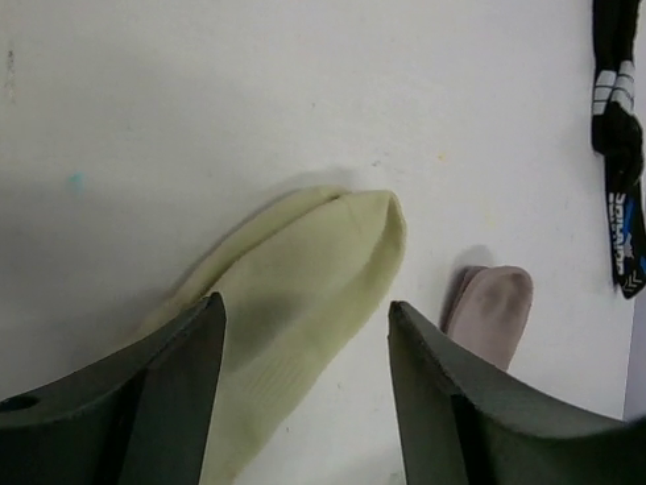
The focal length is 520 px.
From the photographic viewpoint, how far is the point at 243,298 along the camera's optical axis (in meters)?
0.187

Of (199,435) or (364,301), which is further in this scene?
(364,301)

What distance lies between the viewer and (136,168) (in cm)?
16.9

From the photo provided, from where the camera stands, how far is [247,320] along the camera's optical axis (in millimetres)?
190

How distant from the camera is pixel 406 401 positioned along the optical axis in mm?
120

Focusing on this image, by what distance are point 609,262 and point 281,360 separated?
0.495 metres

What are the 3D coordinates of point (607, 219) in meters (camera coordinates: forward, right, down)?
(0.546, 0.303, -0.025)

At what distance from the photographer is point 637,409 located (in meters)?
0.683

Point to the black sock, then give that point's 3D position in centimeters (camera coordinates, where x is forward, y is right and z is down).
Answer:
(618, 127), at (49.1, 28.4, -11.1)

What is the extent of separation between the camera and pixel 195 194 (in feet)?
0.610

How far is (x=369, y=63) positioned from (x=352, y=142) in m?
0.040

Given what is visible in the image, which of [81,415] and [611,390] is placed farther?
[611,390]

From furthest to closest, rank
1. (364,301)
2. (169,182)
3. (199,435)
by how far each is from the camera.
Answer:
(364,301), (169,182), (199,435)

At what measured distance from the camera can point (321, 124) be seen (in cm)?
22.9

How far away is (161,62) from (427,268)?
0.188 meters

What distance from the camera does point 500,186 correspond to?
0.359 meters

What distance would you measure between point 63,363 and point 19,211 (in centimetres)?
4.8

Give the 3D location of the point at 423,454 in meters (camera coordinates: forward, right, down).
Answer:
(0.100, 0.020, 0.041)
